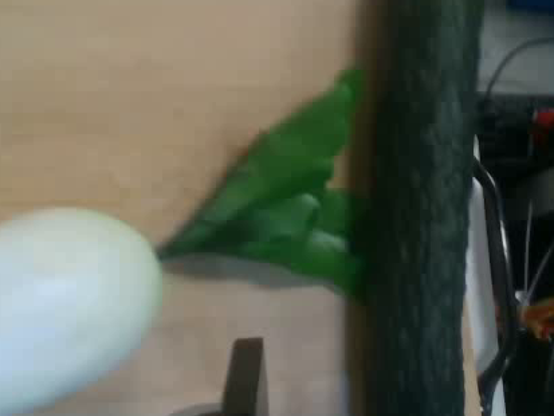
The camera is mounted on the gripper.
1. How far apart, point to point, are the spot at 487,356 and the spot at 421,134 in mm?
100
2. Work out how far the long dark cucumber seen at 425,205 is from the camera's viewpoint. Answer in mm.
262
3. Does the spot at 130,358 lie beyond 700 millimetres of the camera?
no
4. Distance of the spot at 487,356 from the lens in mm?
312
